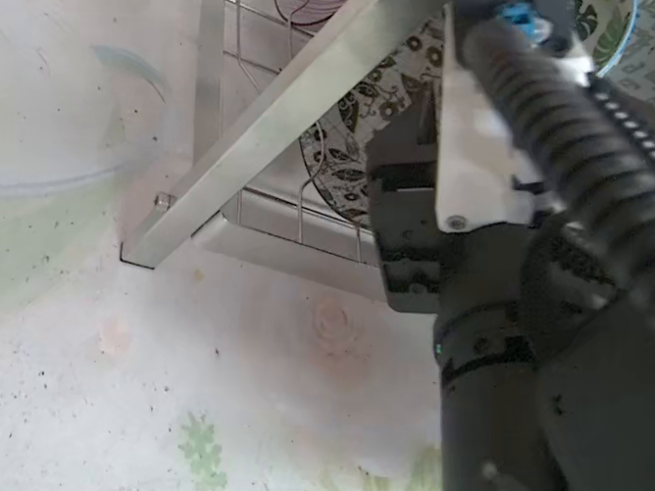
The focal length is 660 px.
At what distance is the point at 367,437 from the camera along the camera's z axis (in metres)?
0.391

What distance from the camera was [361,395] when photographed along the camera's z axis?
15.70 inches

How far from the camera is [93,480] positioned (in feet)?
0.951

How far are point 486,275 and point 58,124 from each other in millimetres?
226

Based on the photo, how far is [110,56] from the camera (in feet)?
1.220

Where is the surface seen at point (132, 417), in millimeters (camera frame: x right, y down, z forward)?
(-93, 75, 310)

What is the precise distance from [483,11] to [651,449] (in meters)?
0.117

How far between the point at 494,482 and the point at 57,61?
0.324 metres

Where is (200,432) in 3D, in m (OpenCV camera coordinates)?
(-0.064, 0.084, 0.330)

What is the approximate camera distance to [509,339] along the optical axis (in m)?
0.226

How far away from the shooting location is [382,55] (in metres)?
0.218

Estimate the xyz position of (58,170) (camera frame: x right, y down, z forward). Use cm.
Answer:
(-14.2, -3.6, 32.6)

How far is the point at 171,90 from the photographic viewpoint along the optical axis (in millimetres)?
393

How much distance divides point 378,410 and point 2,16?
0.978 feet

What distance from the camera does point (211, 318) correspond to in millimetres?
355

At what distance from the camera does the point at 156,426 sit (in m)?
0.317

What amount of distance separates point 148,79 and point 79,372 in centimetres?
17.2
